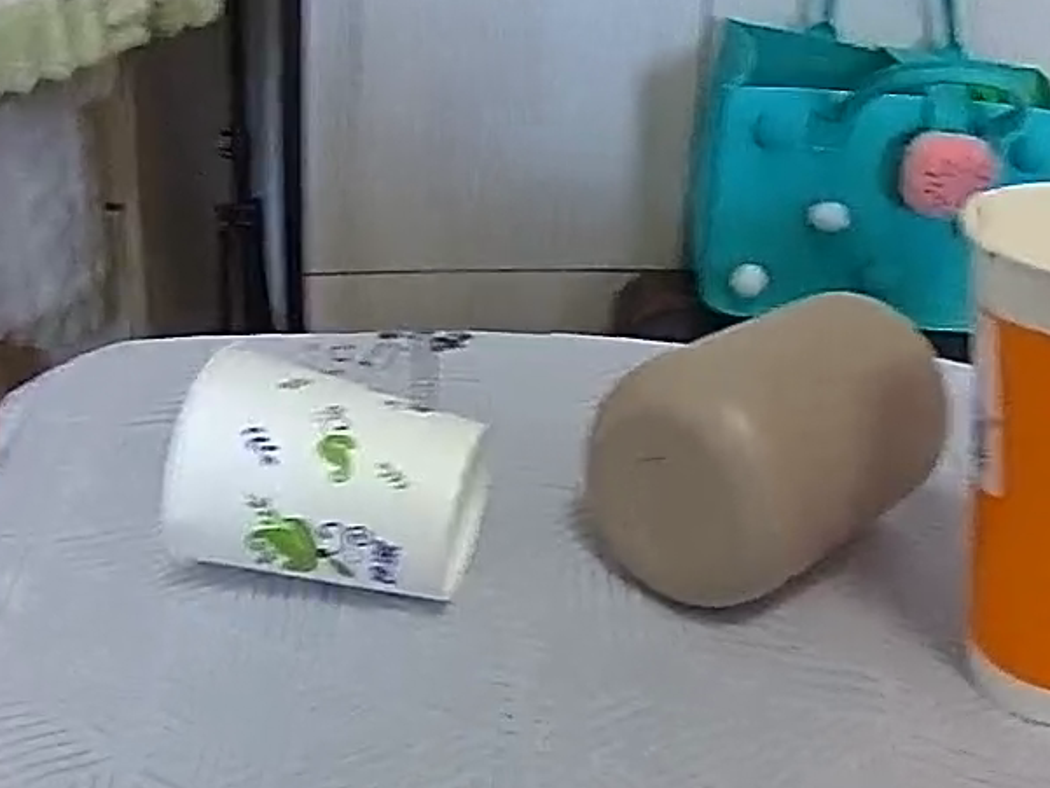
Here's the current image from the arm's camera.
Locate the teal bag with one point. (872, 182)
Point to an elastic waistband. I don't see an elastic waistband.
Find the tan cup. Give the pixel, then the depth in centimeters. (767, 448), 35.2 cm
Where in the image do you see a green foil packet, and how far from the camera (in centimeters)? No green foil packet in view, so I can't say.
